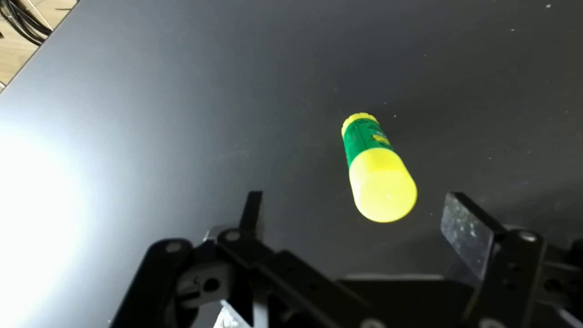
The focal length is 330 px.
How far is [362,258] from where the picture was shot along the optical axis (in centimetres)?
31.7

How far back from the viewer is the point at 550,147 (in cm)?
26.5

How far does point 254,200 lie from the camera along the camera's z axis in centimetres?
14.4

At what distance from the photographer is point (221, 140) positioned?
0.916 ft

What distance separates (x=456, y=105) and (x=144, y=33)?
24.2 cm

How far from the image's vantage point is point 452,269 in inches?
12.39

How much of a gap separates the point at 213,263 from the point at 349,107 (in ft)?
0.603

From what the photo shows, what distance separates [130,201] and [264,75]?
173 mm

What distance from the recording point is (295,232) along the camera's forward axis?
311 mm

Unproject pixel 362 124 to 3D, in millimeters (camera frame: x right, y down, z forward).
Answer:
(49, -29, 235)

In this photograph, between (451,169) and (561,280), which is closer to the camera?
(561,280)

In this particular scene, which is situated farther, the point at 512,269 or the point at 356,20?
the point at 356,20

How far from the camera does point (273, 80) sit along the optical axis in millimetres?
257

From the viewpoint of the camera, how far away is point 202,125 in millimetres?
275

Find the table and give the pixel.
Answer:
(273, 91)

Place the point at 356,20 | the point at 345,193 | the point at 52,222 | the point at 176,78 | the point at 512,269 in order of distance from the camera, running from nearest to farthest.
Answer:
the point at 512,269 → the point at 356,20 → the point at 176,78 → the point at 345,193 → the point at 52,222

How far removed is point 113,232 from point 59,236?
0.057 m

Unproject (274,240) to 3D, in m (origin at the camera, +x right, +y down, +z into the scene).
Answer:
(-0.018, 0.071, 0.315)
